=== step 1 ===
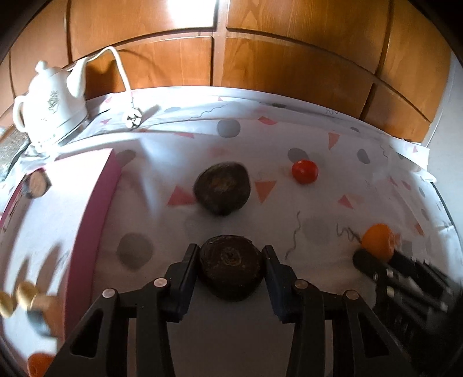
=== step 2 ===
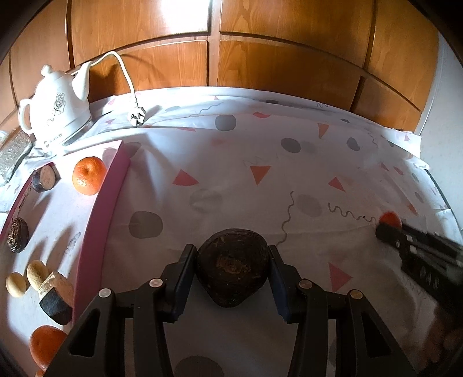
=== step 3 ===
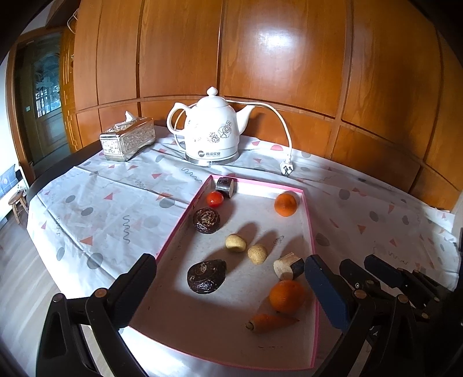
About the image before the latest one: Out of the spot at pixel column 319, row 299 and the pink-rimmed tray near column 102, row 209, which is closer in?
spot at pixel column 319, row 299

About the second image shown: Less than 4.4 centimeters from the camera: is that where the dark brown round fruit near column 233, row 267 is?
No.

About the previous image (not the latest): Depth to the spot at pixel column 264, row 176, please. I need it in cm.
19.1

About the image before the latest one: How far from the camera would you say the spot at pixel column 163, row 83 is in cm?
32.0

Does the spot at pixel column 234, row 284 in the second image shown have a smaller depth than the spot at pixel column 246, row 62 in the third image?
Yes.

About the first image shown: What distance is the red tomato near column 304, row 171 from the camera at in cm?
17.8

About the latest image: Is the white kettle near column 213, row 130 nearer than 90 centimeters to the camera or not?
Yes.

